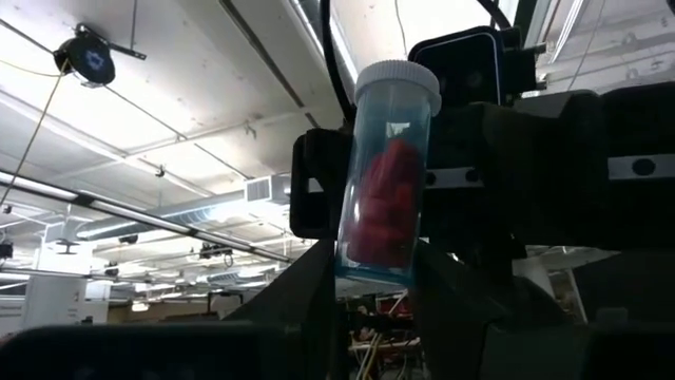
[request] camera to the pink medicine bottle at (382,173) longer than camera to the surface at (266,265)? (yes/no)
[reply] no
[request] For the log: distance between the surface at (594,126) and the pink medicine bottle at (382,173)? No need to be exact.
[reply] 8 cm
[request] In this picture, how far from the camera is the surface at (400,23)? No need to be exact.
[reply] 216 cm
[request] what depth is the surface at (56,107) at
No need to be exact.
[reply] 249 cm
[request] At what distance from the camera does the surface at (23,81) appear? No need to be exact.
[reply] 224 cm
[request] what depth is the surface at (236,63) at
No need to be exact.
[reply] 238 cm
